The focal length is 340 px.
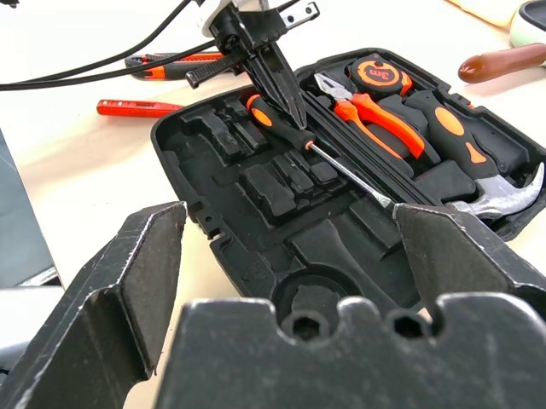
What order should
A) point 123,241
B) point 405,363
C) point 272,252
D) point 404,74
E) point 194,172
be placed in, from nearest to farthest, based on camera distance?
1. point 405,363
2. point 123,241
3. point 272,252
4. point 194,172
5. point 404,74

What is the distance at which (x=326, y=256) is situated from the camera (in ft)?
0.737

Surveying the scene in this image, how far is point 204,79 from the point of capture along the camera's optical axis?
270 millimetres

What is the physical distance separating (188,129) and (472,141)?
0.245m

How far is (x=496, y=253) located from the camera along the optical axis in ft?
0.210

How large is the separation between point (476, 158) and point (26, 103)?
42.7 cm

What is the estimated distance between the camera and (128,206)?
0.267 metres

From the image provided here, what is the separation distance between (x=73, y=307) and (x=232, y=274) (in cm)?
15.5

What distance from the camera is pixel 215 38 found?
26.5 cm

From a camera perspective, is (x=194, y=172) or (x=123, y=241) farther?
(x=194, y=172)

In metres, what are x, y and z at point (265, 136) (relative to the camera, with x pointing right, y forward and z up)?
(-0.003, 0.302, 0.057)

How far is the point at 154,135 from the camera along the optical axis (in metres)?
0.271

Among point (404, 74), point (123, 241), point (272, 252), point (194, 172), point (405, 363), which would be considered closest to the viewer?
point (405, 363)

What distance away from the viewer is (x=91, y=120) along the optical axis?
32.9cm

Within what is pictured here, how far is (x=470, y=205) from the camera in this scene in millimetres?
258

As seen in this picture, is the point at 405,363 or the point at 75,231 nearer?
the point at 405,363

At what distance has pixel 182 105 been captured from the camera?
0.347 m

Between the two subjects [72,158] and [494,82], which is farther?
[494,82]

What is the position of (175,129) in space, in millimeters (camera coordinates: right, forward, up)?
(-81, 293, 62)

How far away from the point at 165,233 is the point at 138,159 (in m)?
0.240

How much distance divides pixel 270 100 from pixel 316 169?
0.245 feet

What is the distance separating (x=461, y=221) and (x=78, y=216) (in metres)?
0.266

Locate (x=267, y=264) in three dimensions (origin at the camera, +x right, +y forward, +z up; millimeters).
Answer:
(-1, 218, -40)
